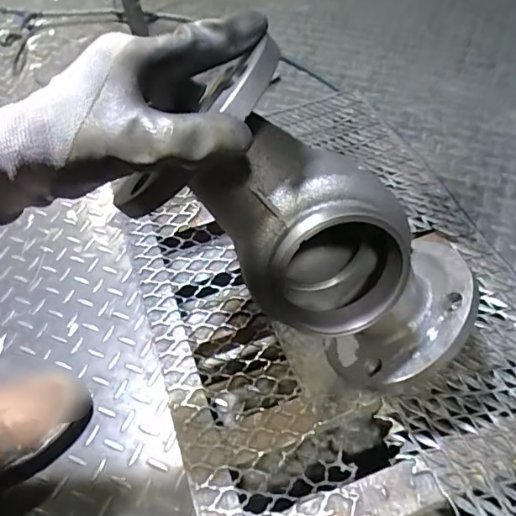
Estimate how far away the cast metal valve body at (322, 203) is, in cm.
37.0
